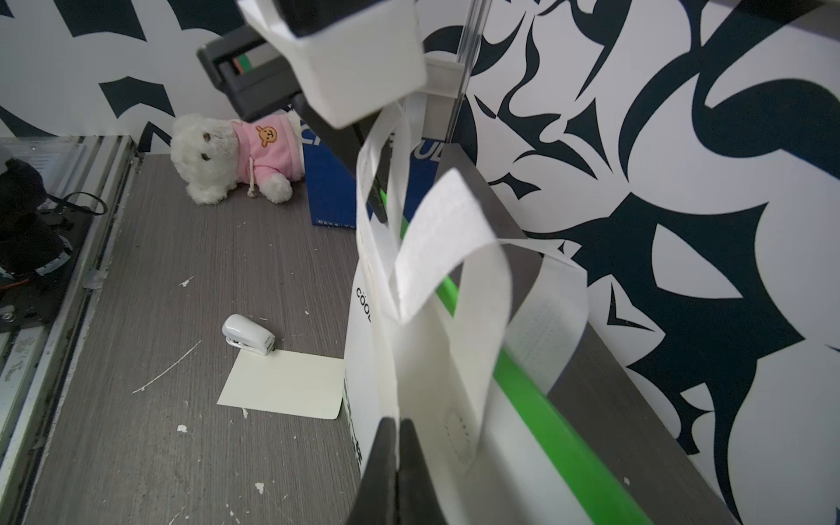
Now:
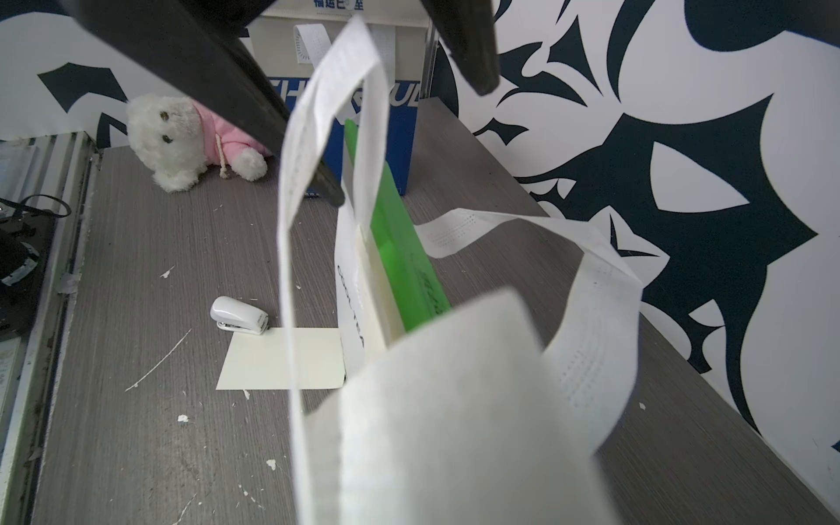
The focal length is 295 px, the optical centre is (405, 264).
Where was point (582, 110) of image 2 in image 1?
[592, 181]
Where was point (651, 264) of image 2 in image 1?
[647, 337]
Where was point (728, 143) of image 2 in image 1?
[725, 239]
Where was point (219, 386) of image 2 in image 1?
[220, 401]
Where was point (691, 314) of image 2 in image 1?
[682, 393]
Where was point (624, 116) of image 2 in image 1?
[630, 195]
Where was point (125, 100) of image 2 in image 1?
[172, 114]
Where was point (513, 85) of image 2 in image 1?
[530, 147]
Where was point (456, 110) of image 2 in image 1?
[475, 159]
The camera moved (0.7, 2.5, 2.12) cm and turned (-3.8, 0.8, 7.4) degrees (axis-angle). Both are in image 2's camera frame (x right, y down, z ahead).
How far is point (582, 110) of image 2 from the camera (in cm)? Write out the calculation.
Match in image 1: (592, 181)
Lens distortion: small, but non-square pixels can throw off triangulation
Depth ≈ 44.8 cm
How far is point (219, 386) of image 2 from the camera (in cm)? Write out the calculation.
Match in image 1: (220, 401)
Lens distortion: small, but non-square pixels can throw off triangulation
Depth ≈ 32.3 cm
